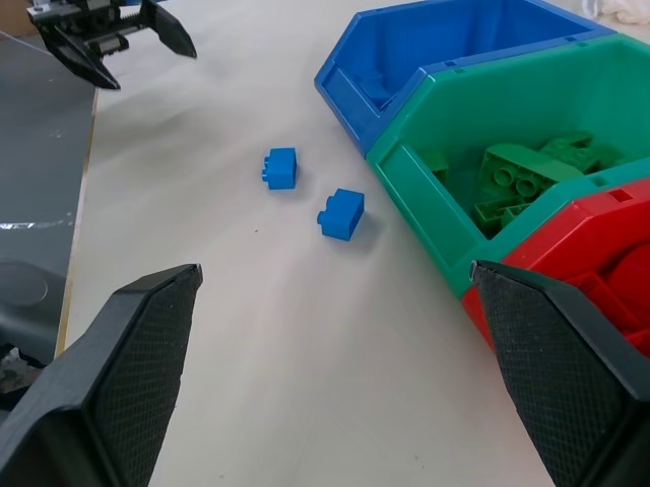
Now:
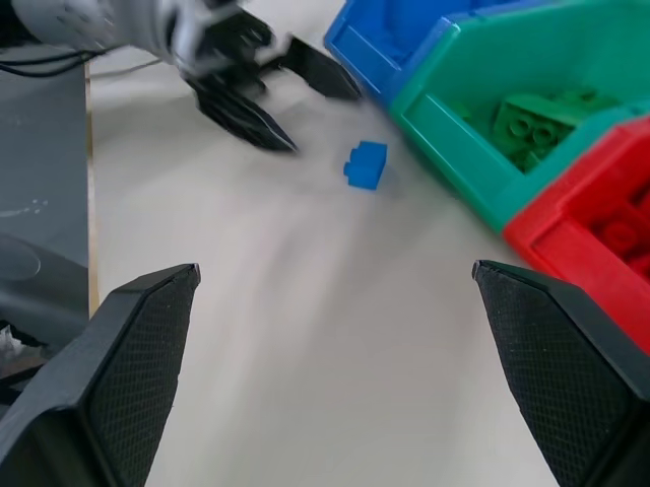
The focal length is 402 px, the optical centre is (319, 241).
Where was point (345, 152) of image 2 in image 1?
[324, 198]
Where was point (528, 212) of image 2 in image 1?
hidden
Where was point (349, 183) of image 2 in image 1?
[323, 232]
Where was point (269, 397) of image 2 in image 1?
[209, 463]
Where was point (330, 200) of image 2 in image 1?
[303, 249]
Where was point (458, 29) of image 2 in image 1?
[433, 81]
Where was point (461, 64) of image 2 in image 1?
[438, 114]
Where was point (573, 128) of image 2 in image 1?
[556, 182]
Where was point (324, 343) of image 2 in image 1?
[273, 407]
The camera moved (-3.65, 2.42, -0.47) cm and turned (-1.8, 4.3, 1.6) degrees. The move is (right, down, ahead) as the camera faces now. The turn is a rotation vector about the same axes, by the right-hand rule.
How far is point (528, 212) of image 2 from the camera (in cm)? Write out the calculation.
Same point in image 1: hidden, so can't triangulate
Estimated depth ≈ 18.1 cm
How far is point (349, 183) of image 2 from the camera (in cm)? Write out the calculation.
Same point in image 1: (323, 232)
Lens distortion: small
Without the rotation = (323, 232) rotated by (1.8, -4.3, -1.6) degrees = (292, 220)
Shift in x = 292 - 349 = -57 px
Pixels from centre = 292 - 319 = -27 px
Depth = (focal length * move right - pixels from centre * move ahead) / shift = (402 * (-3.65) - (-27) * (-0.47)) / (-57) = (-1467.3 - 12.69) / (-57) = -1479.99 / (-57) = 26.0 cm
